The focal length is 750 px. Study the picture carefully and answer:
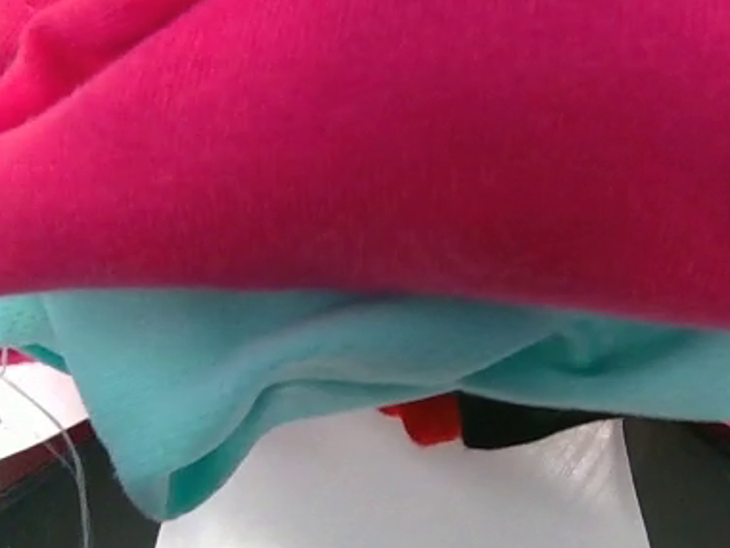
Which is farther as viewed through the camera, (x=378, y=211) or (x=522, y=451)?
(x=522, y=451)

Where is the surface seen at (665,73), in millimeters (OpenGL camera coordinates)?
(19, 13, -47)

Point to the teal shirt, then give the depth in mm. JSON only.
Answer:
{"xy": [271, 363], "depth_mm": 67}

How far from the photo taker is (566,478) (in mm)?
150

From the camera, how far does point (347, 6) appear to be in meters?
0.05

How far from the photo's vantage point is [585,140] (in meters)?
0.05

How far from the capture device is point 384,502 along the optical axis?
0.16 meters

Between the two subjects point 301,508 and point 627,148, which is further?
point 301,508

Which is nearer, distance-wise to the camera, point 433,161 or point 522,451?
point 433,161

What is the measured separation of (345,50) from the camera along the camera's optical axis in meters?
0.05

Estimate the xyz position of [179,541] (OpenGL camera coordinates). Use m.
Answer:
(-0.041, -0.059, -0.165)

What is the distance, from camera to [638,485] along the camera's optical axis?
0.452 ft

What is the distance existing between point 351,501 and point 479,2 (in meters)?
0.13

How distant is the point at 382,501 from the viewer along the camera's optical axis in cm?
15.7

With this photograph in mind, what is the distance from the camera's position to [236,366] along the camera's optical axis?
68 mm

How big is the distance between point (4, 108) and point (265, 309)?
0.03m

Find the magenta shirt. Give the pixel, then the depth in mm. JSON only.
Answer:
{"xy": [556, 75], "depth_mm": 49}

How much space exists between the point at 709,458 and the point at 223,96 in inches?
3.44
